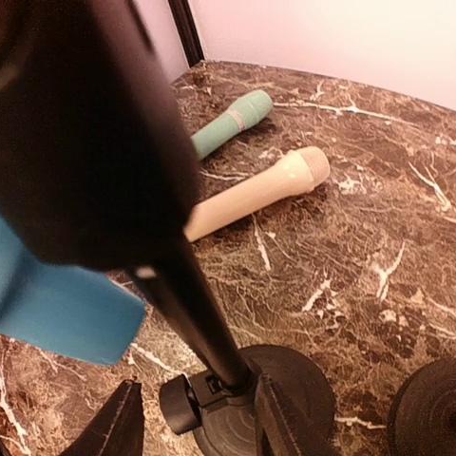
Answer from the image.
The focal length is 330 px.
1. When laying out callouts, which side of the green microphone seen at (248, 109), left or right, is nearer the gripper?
left
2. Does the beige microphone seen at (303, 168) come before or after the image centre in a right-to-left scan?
before
